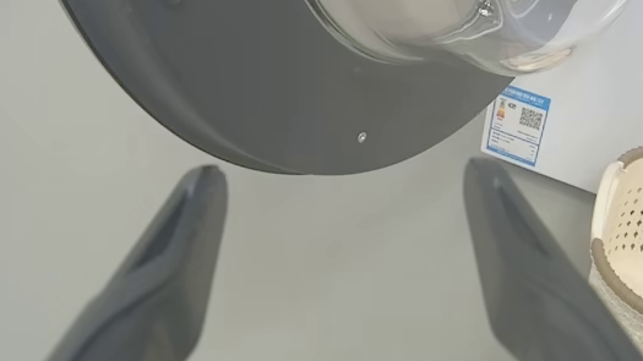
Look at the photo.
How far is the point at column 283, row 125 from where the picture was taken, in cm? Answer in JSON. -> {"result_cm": 31.4}
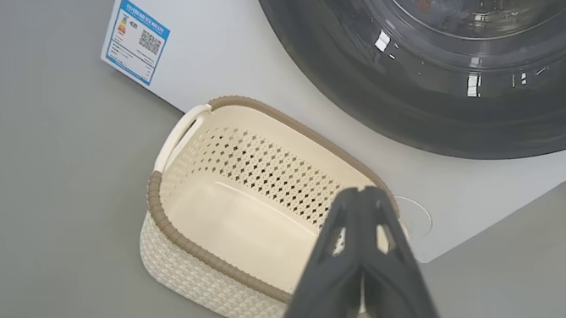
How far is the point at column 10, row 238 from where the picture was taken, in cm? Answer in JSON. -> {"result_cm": 45.6}
